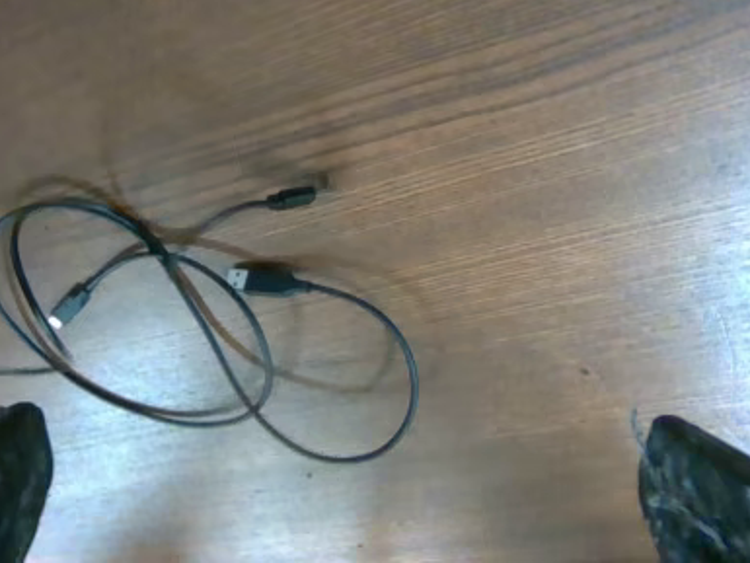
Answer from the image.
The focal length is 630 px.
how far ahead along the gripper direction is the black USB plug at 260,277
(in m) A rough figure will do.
about 0.23 meters
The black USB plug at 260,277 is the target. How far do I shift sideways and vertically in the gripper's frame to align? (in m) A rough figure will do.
left: 0.05 meters, down: 0.10 meters
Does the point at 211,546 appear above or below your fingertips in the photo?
below
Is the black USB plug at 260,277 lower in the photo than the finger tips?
no
